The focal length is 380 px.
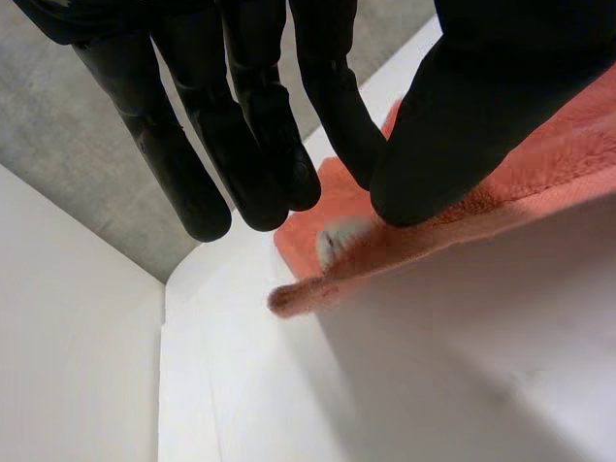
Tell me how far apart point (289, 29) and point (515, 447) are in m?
0.656

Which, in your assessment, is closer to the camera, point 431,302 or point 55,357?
point 431,302

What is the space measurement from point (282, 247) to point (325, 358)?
177mm

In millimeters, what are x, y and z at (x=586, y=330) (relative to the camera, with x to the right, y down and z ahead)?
(140, 50, 189)

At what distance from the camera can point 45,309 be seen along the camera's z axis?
0.394m

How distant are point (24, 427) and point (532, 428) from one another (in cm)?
33.8

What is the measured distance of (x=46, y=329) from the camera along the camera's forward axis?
0.373 metres

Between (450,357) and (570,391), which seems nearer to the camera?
(570,391)

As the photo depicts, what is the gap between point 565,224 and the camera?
236 millimetres

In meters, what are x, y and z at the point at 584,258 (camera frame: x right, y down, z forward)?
(0.157, 0.016, 0.214)

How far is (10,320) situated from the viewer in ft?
1.141

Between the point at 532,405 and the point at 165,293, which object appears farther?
the point at 165,293

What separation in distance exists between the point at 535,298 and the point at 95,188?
63.7cm

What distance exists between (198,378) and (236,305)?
0.290ft

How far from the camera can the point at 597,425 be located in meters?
0.162

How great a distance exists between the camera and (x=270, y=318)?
14.75 inches

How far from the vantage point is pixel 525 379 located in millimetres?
191

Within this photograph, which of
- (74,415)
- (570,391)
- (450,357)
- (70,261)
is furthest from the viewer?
(70,261)

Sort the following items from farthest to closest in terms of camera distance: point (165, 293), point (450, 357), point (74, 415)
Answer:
1. point (165, 293)
2. point (74, 415)
3. point (450, 357)

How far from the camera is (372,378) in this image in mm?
250

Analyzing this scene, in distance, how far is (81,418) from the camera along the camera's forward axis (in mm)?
322

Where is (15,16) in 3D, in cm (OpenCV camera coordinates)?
(-39.9, -29.2, 52.0)

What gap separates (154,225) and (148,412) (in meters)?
0.365
